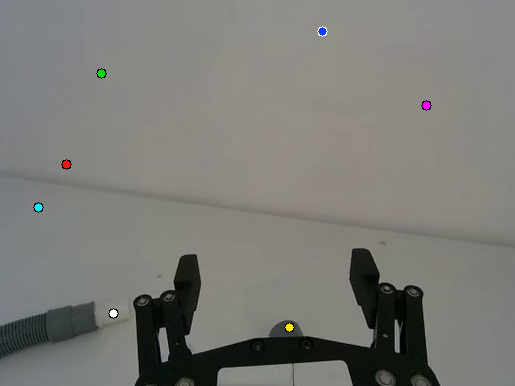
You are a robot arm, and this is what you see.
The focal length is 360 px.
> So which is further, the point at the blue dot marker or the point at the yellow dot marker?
point at the blue dot marker
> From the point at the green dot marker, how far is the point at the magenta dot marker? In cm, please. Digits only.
40.9
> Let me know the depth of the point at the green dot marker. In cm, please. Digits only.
47.6
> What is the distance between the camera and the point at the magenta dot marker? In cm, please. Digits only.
40.3
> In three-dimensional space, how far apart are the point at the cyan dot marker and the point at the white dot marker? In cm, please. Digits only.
25.7
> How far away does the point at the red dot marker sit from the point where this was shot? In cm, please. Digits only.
56.5
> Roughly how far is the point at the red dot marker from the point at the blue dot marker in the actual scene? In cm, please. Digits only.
43.1
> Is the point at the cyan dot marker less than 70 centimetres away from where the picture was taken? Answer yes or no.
Yes.
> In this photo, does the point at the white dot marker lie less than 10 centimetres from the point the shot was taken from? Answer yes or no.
No.
